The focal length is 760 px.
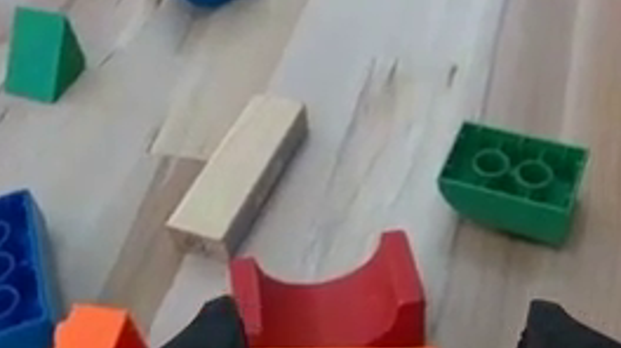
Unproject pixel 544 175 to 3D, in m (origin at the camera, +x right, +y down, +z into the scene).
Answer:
(0.084, 0.001, 0.275)

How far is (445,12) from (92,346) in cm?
23.3

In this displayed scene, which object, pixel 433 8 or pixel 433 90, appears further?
pixel 433 8

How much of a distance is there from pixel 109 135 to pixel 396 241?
0.507 ft

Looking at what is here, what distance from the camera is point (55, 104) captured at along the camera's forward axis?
0.359 m

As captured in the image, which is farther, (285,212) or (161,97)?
(161,97)

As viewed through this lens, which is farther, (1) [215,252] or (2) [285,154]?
(2) [285,154]

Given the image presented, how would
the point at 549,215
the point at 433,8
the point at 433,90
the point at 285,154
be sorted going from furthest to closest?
the point at 433,8, the point at 433,90, the point at 285,154, the point at 549,215

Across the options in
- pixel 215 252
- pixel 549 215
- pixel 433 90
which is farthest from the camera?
pixel 433 90

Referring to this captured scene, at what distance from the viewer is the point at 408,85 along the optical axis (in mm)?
343

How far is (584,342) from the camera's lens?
0.292 feet

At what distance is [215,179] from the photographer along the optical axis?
0.297 m

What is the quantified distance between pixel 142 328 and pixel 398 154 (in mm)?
124

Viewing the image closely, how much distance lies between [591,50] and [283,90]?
0.140 metres

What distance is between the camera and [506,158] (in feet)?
0.915

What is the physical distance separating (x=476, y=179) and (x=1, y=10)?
282mm

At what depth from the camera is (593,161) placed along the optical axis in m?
0.302

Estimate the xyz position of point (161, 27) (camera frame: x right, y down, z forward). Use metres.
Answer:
(-0.076, -0.074, 0.390)

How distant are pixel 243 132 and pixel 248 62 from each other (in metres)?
0.063

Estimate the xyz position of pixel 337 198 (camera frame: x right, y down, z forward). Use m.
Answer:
(0.011, 0.010, 0.303)

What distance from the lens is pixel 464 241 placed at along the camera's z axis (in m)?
0.283

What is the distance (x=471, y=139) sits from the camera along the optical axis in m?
0.289

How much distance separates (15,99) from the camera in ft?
1.197
